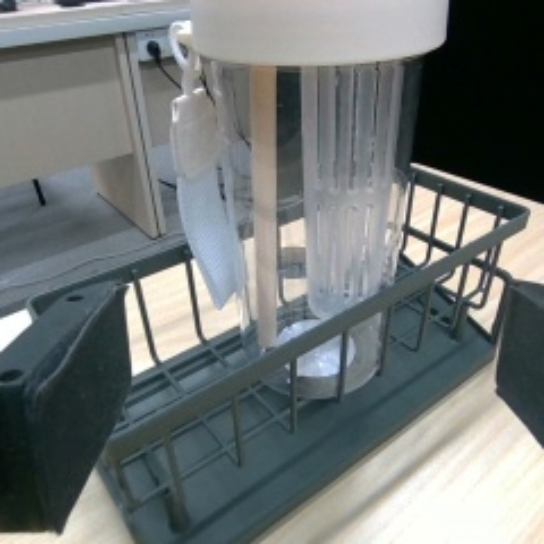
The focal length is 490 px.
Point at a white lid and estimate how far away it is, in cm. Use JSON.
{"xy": [273, 32], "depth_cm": 13.6}
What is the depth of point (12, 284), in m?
1.535
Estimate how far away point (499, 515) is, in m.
0.230
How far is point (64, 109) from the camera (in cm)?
140.0
